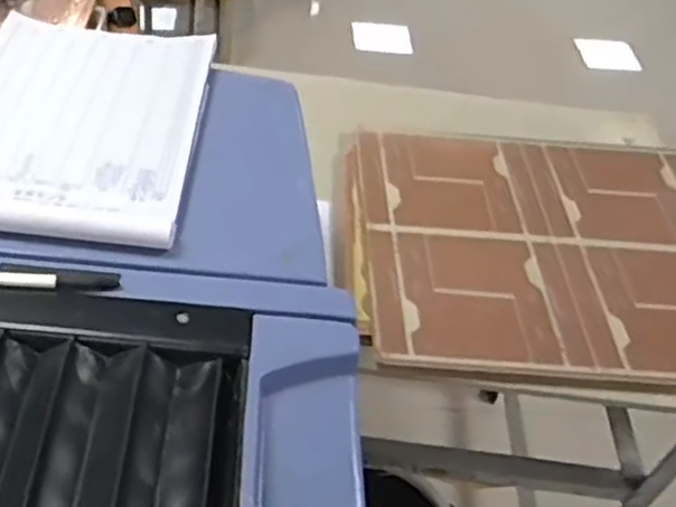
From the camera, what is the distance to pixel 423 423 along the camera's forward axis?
1.627 meters

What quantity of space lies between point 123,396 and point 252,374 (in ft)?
0.283

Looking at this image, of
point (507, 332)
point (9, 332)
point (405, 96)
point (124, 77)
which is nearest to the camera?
point (9, 332)

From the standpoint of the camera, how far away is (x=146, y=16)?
263.1cm

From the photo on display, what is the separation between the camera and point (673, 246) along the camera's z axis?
99.3 cm

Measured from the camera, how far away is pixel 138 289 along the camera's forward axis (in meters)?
0.545

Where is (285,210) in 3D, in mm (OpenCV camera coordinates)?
(-43, -35, 632)

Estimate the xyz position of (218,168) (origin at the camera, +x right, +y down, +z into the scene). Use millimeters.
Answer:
(-101, -72, 647)

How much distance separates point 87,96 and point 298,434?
36.6 cm

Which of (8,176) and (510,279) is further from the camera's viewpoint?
(510,279)

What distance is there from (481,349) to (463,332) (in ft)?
0.083

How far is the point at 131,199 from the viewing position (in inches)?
23.32

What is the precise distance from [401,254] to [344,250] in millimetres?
65

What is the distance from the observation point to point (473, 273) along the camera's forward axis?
895mm

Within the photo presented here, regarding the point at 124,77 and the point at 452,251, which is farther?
the point at 452,251

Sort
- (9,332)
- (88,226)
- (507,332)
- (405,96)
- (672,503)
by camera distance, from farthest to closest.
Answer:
1. (672,503)
2. (405,96)
3. (507,332)
4. (88,226)
5. (9,332)

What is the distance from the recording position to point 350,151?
40.68 inches

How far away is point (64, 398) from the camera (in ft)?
1.585

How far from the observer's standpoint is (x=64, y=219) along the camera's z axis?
1.858 feet

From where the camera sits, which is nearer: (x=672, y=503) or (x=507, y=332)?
(x=507, y=332)

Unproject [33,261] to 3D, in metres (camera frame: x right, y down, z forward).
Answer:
(-0.224, 0.006, 0.546)

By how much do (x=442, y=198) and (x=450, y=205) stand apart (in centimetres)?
1.4

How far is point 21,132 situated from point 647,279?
70.3 centimetres
